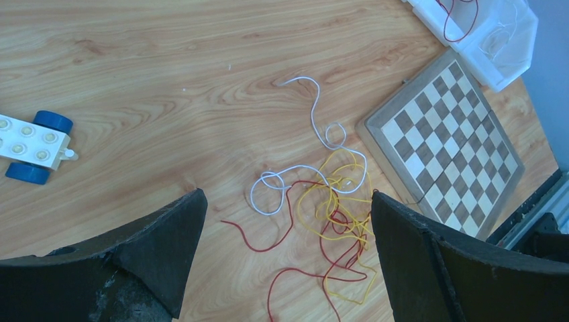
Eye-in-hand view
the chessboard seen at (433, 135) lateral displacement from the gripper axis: Right by 0.232 m
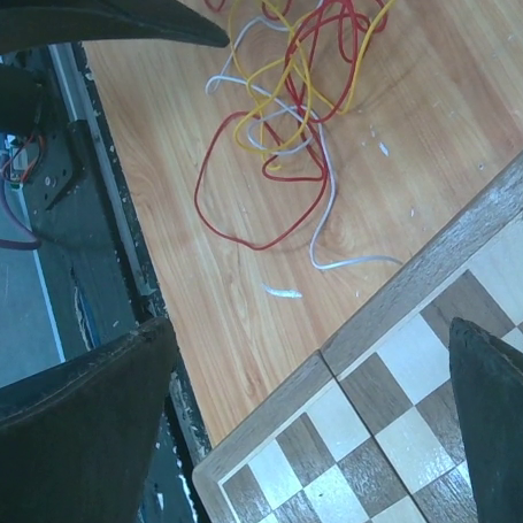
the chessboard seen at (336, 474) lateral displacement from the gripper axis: Right by 0.011 m
